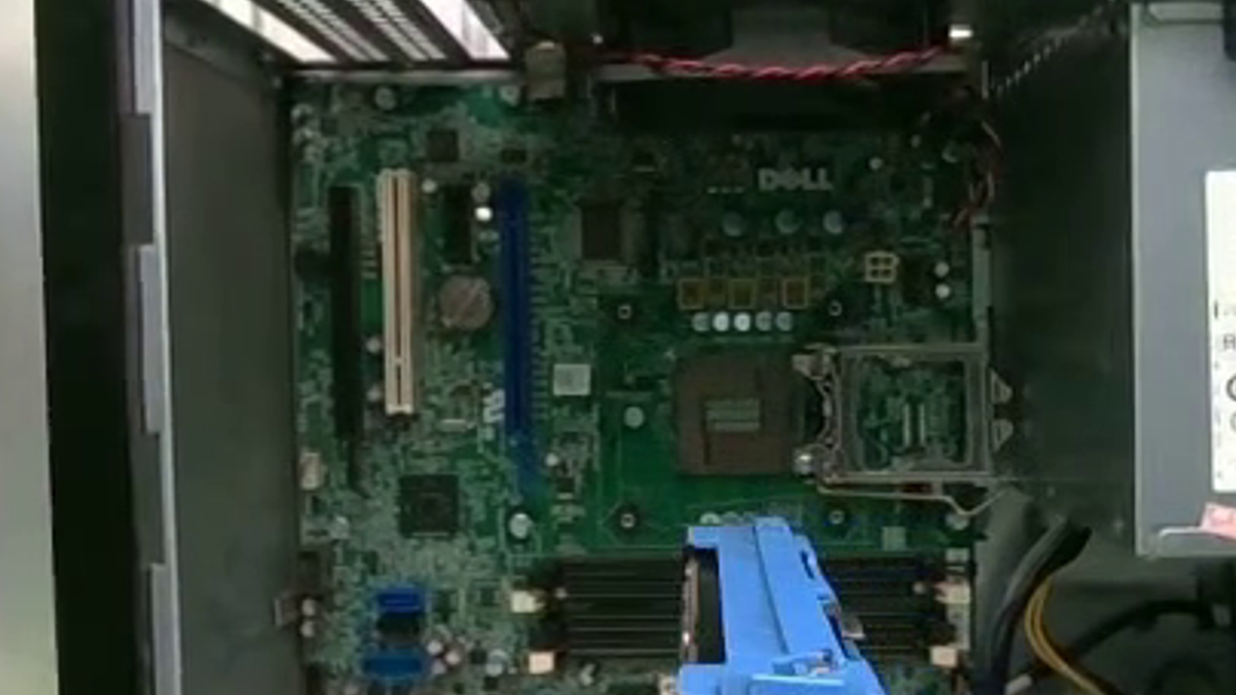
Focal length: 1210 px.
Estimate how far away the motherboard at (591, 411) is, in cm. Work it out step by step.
Real size ≈ 24.6 cm
Edges: (300, 417), (997, 403)
Size in pixels = √((997 - 300)² + (417 - 403)²) = 697 px
Distance = focal length × real size / size in pixels = 1210 × 24.6 / 697 = 42.7 cm
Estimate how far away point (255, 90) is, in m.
0.408
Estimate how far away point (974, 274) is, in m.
0.433
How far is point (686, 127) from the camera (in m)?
0.397
